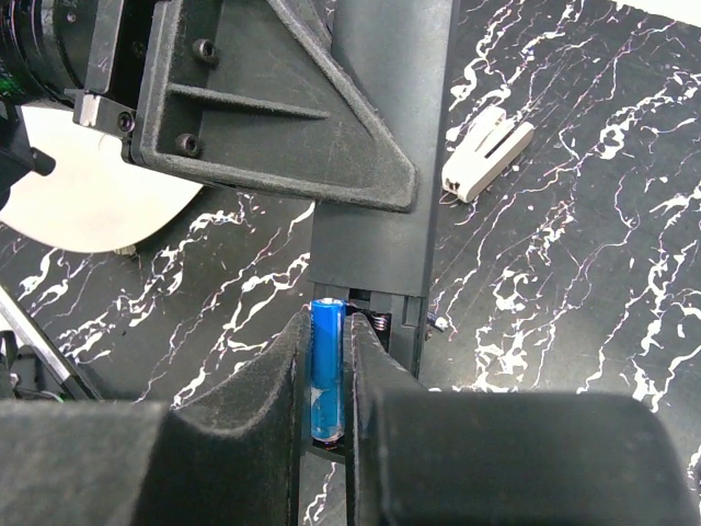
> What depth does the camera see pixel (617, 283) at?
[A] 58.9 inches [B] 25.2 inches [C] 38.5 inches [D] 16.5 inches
[D] 16.5 inches
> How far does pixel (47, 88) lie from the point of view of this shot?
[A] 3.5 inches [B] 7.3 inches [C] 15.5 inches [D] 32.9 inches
[B] 7.3 inches
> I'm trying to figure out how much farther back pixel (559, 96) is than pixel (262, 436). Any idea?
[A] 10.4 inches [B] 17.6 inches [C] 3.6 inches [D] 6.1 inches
[B] 17.6 inches
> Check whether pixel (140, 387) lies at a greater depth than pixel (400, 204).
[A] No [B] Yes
[B] Yes
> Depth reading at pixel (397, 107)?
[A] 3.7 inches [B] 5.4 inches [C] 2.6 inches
[B] 5.4 inches
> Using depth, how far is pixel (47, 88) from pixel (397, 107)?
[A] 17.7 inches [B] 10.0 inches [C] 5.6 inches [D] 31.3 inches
[C] 5.6 inches
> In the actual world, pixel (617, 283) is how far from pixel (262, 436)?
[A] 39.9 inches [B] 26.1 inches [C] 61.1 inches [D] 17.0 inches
[D] 17.0 inches
